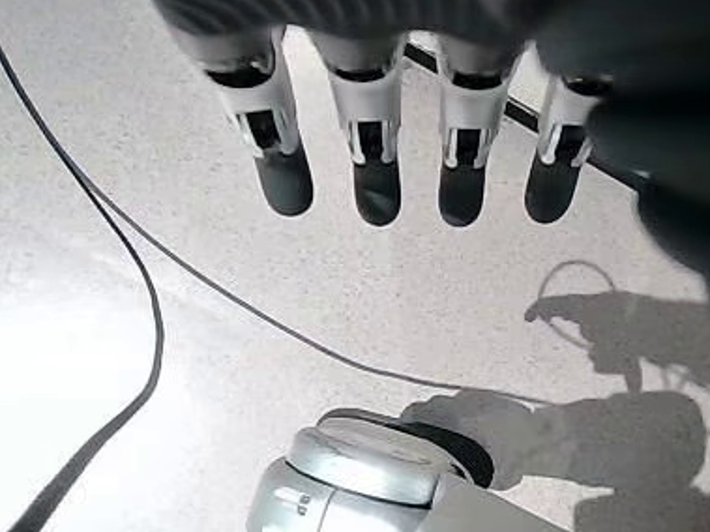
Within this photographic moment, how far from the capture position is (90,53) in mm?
611

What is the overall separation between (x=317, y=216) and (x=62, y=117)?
0.245 metres

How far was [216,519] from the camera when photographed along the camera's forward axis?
0.530 metres

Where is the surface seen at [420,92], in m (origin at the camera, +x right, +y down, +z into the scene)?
(0.074, -0.183, 0.665)

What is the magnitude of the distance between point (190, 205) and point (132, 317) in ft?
0.395

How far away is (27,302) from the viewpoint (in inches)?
21.92

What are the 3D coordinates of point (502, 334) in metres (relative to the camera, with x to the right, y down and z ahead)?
(0.164, 0.074, 0.618)

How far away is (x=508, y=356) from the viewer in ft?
2.011

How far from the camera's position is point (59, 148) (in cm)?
59.3

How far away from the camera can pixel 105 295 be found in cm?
56.3

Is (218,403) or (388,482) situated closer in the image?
(388,482)

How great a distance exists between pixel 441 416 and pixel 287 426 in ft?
0.531

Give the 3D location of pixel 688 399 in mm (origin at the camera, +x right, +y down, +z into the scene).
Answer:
(390, 154, 623)

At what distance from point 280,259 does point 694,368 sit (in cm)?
49.1

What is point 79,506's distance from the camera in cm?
52.6

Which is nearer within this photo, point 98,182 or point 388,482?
point 388,482

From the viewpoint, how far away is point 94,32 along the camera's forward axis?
24.23 inches

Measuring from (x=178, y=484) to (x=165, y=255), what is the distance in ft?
0.714

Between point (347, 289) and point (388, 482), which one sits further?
point (347, 289)

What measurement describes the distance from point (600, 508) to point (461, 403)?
0.199 m

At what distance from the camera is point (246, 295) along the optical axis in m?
0.577
